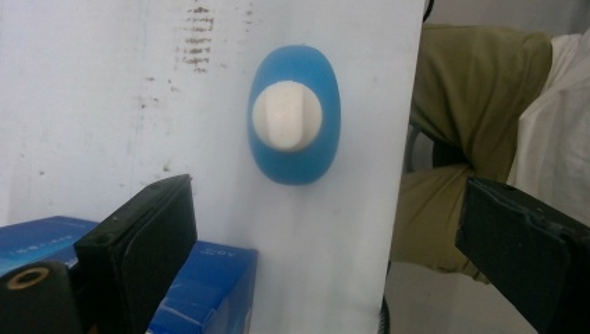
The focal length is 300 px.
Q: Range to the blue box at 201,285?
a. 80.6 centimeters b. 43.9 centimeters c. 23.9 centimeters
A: c
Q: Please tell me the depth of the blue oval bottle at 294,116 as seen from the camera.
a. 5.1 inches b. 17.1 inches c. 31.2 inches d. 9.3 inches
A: a
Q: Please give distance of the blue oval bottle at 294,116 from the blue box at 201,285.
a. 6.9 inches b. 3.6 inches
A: a
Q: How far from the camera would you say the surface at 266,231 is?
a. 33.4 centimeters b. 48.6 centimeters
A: a
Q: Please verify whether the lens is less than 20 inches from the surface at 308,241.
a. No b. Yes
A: b
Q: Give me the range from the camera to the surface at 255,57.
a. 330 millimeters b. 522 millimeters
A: a
